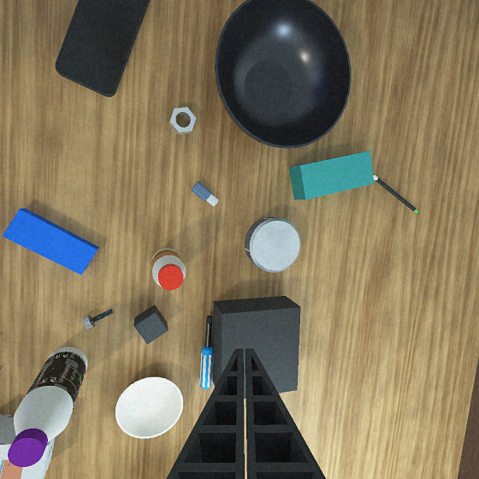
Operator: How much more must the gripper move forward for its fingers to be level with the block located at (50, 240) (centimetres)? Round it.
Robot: 29
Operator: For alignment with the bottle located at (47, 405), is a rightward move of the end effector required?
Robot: no
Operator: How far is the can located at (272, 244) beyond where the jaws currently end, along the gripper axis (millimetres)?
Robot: 348
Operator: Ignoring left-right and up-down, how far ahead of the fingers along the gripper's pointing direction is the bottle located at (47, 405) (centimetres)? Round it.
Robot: 14
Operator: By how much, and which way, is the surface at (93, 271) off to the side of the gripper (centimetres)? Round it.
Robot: left 21
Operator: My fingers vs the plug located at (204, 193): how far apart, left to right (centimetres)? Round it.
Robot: left 5
